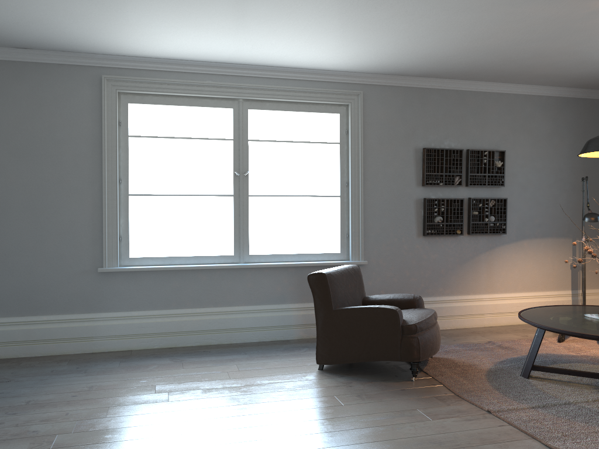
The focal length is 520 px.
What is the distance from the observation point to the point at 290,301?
5.29 metres

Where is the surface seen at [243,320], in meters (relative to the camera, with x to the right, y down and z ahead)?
(-0.56, 0.98, 5.12)

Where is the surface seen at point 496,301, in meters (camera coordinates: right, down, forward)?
(2.23, 0.91, 5.88)

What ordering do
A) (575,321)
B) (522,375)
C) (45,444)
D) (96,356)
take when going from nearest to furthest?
(45,444), (575,321), (522,375), (96,356)

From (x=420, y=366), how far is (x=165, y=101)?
3355 millimetres

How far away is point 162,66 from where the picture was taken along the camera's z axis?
4.94 meters

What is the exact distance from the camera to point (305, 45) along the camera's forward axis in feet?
14.9

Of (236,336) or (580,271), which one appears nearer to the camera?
(236,336)

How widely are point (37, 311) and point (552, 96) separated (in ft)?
19.6

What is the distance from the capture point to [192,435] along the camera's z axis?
2.92 meters

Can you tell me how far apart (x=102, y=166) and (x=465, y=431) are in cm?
376

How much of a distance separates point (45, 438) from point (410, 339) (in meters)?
2.45

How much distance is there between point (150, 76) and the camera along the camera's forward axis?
4939mm

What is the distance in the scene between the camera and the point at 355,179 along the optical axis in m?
5.45

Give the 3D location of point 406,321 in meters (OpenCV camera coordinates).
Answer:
(0.80, 0.76, 3.89)

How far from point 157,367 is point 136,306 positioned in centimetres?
83

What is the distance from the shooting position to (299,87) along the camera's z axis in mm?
5269

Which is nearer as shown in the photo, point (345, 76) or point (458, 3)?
point (458, 3)

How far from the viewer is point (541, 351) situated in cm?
459

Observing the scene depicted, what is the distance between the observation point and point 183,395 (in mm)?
3583

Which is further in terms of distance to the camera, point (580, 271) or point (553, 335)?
point (580, 271)

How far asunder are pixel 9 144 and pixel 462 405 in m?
4.30

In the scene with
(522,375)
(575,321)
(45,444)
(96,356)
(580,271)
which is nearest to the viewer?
(45,444)
